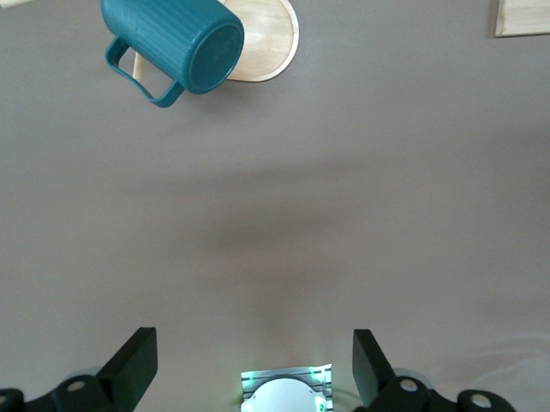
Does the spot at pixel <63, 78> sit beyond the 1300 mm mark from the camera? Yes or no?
no
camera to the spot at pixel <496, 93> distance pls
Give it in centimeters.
55.0 cm
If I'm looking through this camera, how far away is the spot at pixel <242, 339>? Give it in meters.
0.687 m
